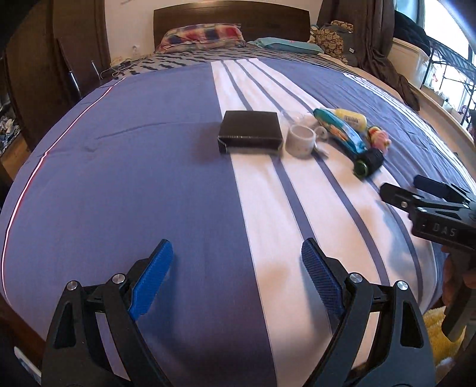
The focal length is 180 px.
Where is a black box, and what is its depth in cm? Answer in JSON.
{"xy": [245, 132], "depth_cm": 19.5}
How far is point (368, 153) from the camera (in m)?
0.171
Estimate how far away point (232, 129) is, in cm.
19.9
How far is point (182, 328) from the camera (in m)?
0.092
